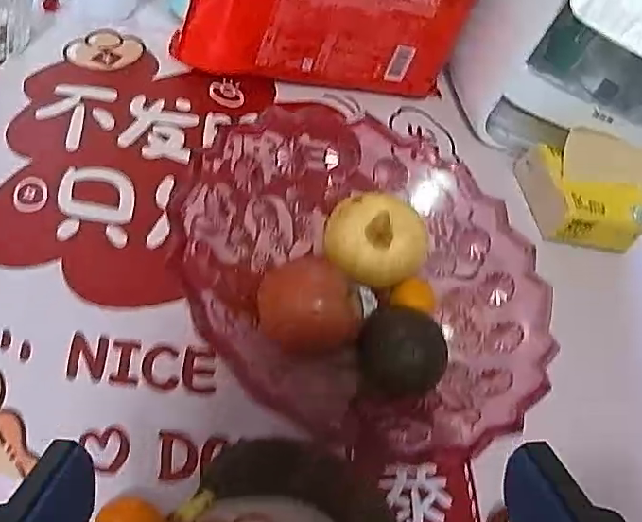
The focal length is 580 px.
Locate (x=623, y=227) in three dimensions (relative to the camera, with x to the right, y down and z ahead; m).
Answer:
(0.325, -0.039, 0.565)

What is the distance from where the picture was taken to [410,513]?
343 mm

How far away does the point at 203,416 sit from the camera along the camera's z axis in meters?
0.333

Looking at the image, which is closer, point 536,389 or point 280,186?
point 536,389

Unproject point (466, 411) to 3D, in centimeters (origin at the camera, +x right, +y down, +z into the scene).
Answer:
(9.2, 9.3, 34.7)

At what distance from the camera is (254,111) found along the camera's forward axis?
517mm

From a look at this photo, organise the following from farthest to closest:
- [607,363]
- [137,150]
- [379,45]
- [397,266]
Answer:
[379,45] → [607,363] → [137,150] → [397,266]

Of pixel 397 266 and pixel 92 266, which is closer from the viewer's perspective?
pixel 92 266

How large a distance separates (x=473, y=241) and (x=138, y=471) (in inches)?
11.78

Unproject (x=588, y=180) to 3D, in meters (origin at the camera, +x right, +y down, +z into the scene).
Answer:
(0.280, -0.087, 0.560)

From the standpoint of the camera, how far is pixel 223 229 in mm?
377

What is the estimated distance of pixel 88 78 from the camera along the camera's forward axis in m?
0.468

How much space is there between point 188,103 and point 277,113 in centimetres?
12.0

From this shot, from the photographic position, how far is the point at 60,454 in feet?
0.325

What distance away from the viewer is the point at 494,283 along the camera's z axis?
431mm

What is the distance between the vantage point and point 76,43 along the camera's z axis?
0.490 meters

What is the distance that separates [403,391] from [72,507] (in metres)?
0.265

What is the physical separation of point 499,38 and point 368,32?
14.5 centimetres

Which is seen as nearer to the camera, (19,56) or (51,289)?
(51,289)

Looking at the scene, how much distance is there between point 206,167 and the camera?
0.373 meters

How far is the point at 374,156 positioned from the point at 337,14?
0.500 feet

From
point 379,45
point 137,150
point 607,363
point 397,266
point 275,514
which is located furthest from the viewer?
point 379,45

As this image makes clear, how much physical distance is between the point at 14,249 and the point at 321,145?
23.5 centimetres
